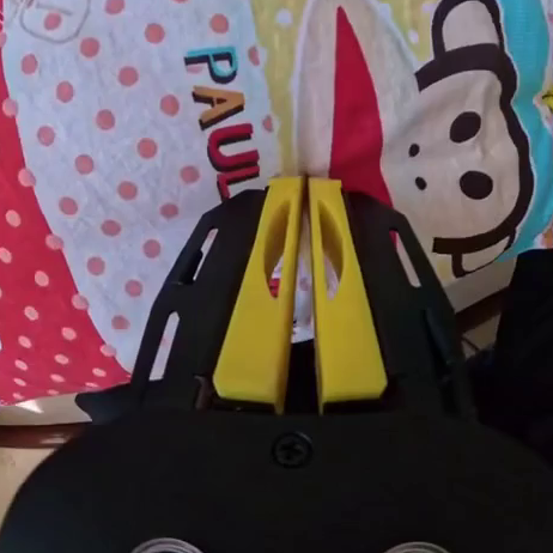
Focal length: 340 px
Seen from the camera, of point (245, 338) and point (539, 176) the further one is point (539, 176).
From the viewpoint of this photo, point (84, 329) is 18.2 centimetres away.
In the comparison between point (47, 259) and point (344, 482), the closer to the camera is point (344, 482).
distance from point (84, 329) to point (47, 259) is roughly 4.7 centimetres
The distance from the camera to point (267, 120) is 15.1 centimetres.
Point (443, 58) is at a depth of 15.3 centimetres.
